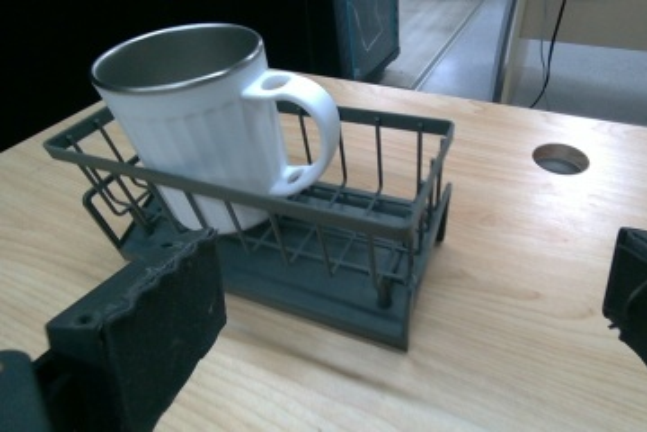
The mug: how wide (centimeters)? Just the number.
12.4
For this image, determine the depth of the mug. I need it in centimeters. Just the number.
17.4
